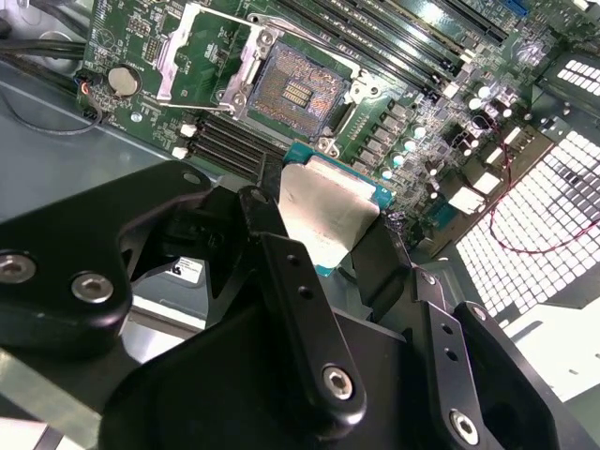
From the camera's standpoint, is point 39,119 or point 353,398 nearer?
point 353,398

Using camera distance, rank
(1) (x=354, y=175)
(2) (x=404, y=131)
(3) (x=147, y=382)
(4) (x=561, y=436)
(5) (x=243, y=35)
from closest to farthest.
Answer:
1. (3) (x=147, y=382)
2. (4) (x=561, y=436)
3. (1) (x=354, y=175)
4. (5) (x=243, y=35)
5. (2) (x=404, y=131)

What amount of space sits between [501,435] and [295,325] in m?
0.061

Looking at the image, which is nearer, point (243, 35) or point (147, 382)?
point (147, 382)

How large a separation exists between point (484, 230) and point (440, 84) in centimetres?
11.1

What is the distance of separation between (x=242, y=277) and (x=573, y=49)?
265 millimetres

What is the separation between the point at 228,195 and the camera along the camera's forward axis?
112 mm

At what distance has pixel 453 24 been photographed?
0.236 metres

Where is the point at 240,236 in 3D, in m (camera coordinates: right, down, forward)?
(-0.015, 0.004, 0.098)

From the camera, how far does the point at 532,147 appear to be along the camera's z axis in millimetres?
262

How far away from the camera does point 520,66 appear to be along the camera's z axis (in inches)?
9.90

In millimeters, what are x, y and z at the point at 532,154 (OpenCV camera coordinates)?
(165, -49, 260)

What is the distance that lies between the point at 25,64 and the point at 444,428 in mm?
346

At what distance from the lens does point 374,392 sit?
7.4 centimetres

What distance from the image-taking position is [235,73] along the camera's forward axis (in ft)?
0.821

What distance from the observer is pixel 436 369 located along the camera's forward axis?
0.077 m

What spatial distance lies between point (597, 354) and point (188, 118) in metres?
0.574

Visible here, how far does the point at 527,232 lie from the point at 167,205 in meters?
0.233

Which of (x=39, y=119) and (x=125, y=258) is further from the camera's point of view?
(x=39, y=119)

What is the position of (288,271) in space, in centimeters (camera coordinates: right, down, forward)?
(-0.2, 1.1, 8.2)

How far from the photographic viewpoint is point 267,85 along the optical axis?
0.261 m

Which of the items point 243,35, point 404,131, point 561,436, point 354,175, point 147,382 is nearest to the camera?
point 147,382

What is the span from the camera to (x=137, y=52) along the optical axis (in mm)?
254
